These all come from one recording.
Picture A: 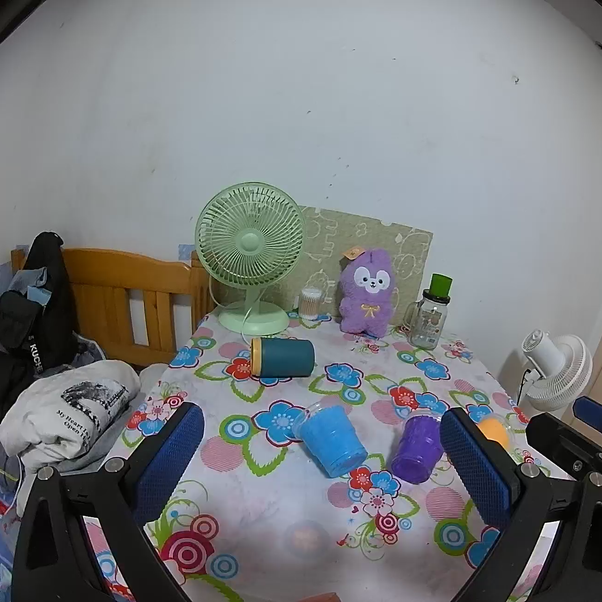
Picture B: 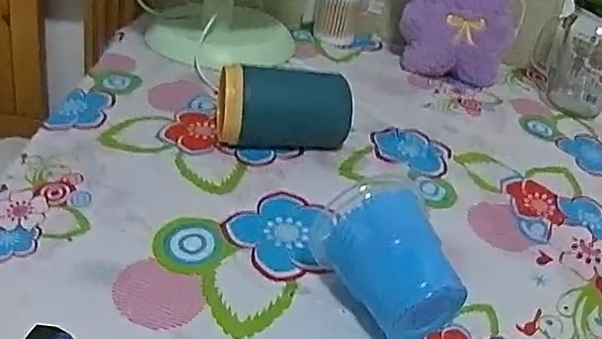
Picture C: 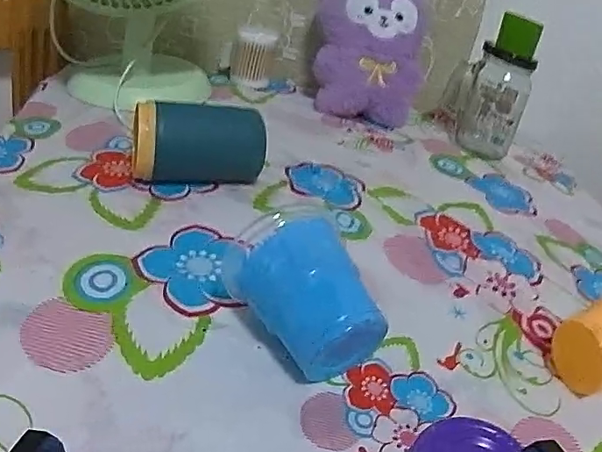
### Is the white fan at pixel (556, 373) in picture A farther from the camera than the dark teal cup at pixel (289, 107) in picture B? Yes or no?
yes

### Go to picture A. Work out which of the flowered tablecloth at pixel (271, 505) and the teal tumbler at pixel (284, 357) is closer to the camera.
flowered tablecloth

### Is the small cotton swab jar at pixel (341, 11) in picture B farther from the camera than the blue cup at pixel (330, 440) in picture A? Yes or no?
yes

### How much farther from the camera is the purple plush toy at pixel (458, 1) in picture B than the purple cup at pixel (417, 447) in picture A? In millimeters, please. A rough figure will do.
368

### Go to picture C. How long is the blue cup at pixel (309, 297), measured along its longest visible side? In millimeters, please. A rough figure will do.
87

